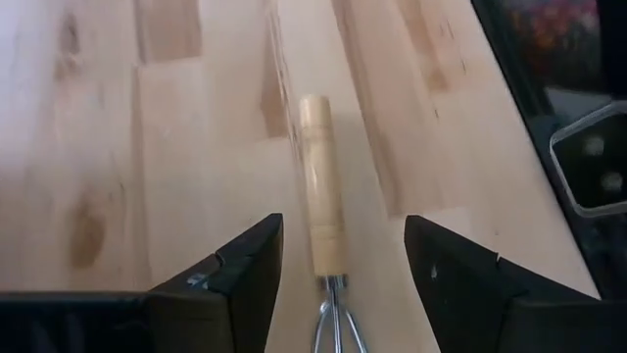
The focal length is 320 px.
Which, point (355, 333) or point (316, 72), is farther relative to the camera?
point (316, 72)

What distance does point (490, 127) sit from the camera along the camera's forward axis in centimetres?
20.5

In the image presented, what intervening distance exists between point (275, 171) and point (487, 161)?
0.430 ft

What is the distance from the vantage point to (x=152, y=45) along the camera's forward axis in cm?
20.9

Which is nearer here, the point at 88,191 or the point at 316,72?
the point at 88,191

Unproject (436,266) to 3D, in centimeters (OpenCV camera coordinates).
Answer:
(3.2, 2.3, 8.3)

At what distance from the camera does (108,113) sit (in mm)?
191

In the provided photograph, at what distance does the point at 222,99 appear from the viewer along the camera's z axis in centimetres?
20.0

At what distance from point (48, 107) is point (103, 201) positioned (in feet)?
0.240

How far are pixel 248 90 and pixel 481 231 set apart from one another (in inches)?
6.49

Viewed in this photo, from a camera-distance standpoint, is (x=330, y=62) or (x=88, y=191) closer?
(x=88, y=191)

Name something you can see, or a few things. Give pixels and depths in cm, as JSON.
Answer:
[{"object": "fork", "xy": [321, 212], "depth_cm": 17.2}]

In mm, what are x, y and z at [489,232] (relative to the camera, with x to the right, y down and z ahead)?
(100, 31, 181)

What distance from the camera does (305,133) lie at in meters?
0.183

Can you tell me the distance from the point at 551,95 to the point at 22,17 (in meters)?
0.361

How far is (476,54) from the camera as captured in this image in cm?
22.3

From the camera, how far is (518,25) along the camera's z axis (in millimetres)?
235

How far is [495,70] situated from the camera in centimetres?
22.0
